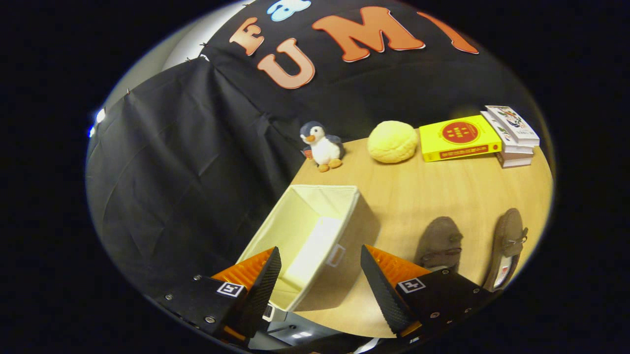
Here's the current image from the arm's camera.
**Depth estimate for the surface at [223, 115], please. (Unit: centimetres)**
Roughly 81.4 centimetres.

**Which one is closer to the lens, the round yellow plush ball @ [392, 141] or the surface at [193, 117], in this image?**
The nearer one is the round yellow plush ball @ [392, 141].

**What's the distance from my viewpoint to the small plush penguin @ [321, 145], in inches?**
Somewhere near 24.4 inches.

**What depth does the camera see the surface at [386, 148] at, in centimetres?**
I'd say 44.5 centimetres.

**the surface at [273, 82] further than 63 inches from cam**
no

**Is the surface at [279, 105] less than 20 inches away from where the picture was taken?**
no

